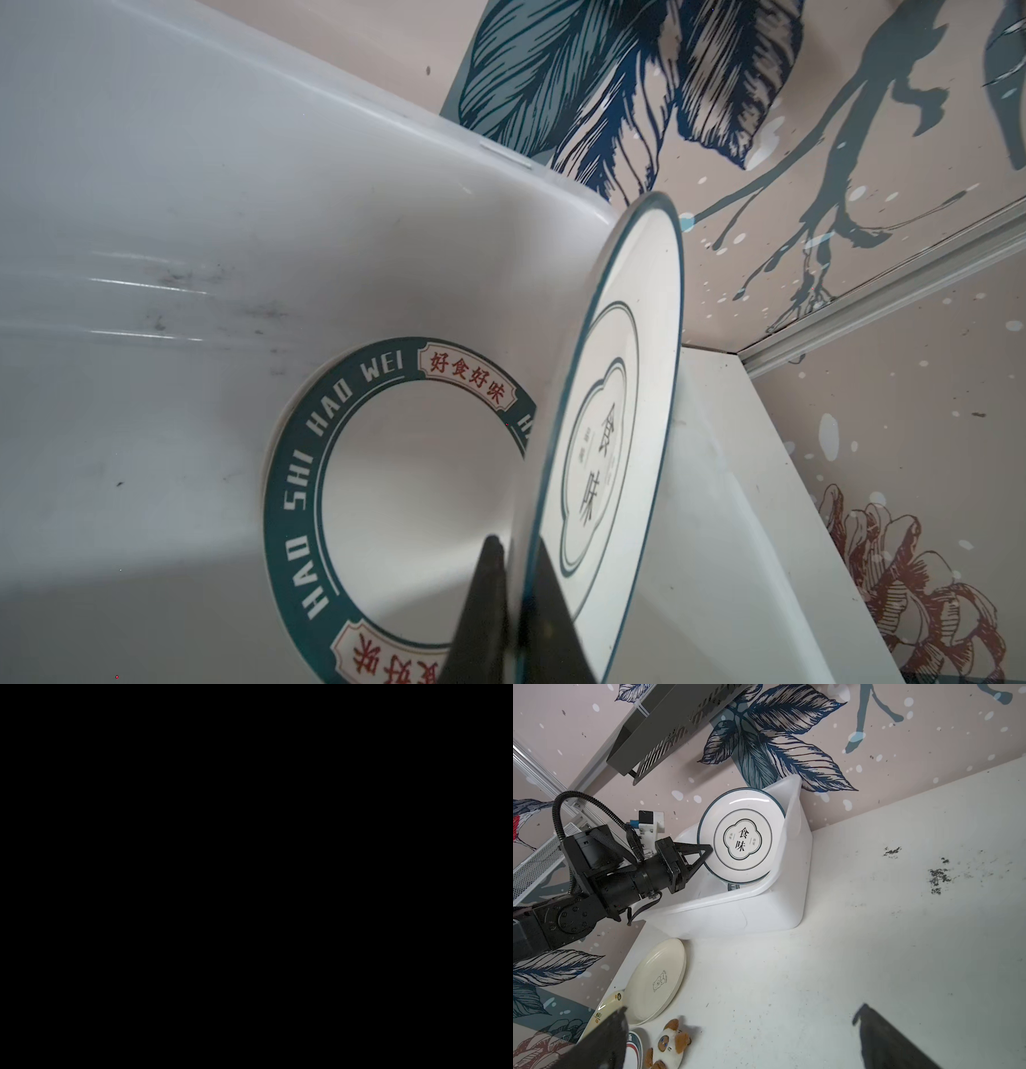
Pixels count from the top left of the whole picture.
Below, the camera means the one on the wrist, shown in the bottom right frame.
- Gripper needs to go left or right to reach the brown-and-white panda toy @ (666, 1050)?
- Left
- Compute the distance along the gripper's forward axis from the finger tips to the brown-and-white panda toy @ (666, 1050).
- 17.1 cm
